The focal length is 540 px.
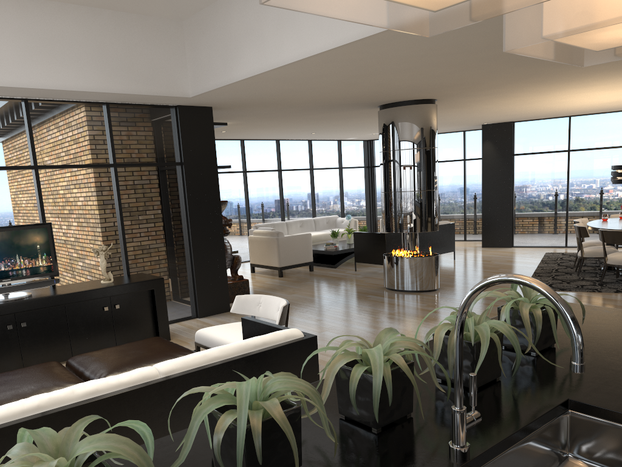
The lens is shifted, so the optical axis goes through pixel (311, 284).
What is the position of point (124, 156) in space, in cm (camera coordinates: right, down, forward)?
(-223, -153, 641)

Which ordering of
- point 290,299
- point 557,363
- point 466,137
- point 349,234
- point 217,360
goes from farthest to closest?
point 466,137, point 349,234, point 290,299, point 217,360, point 557,363

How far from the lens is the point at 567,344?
6.25 feet

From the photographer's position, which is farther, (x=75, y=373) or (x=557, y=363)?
(x=75, y=373)

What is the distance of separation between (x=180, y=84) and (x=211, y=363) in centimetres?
425

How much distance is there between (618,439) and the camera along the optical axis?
1373mm

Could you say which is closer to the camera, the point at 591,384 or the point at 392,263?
the point at 591,384

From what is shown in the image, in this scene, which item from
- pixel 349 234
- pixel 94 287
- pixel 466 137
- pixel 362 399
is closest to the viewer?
pixel 362 399

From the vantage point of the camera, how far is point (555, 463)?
1.44 metres

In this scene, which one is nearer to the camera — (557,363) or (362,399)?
(362,399)

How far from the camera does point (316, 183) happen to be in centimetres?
1347

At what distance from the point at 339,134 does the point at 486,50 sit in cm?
769

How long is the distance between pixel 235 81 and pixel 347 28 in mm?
1652

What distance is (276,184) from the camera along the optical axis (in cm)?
1271

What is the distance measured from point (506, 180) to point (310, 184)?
181 inches

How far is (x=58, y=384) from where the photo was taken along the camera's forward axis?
358 cm

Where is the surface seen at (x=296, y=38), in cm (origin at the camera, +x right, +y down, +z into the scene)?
(-12, -212, 462)

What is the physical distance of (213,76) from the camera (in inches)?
225

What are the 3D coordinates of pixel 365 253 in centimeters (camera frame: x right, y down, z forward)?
(101, -58, 986)

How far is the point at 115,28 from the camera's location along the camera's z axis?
5.57 m

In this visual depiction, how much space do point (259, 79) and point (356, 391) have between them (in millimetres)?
4717

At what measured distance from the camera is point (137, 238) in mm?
6623

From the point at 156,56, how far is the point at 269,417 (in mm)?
5748
